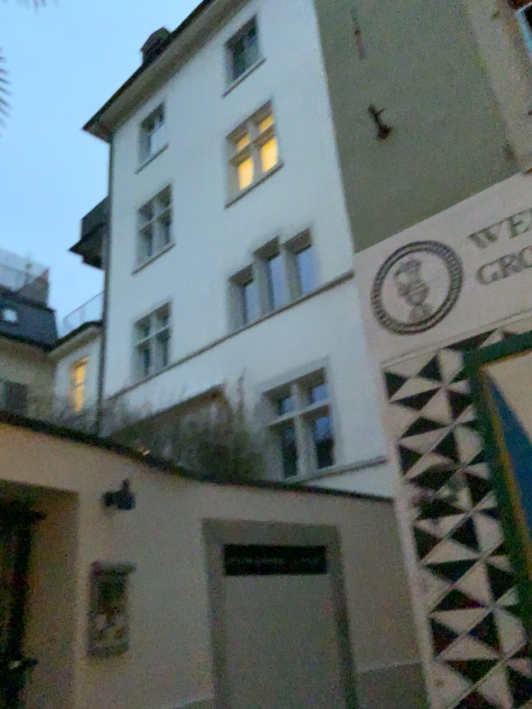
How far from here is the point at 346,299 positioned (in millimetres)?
4891

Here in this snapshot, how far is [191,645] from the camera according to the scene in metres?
4.83

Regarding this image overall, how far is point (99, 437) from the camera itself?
452cm

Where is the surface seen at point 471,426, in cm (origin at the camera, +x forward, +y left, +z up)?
(371, -129, -50)

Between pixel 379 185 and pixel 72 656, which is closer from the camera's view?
pixel 72 656

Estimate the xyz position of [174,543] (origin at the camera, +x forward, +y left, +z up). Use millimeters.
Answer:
(4965, 753, -1634)

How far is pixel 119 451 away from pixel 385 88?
3.58m

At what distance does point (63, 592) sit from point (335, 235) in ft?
11.0

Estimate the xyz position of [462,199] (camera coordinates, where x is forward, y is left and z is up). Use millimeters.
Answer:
(4180, -1390, 1038)

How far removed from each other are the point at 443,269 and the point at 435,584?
2.07m

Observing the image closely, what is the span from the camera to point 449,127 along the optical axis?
441 centimetres

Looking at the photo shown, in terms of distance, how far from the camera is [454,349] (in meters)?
3.93

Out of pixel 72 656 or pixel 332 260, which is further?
pixel 332 260

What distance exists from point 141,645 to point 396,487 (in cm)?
215

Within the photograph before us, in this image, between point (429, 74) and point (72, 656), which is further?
point (429, 74)

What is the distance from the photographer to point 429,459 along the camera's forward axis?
3861mm

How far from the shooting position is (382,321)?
4430 millimetres

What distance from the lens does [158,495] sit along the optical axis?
491 centimetres

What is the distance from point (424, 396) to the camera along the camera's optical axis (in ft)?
13.1

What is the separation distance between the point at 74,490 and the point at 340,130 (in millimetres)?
3501

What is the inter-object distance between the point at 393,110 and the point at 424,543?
3.28 m
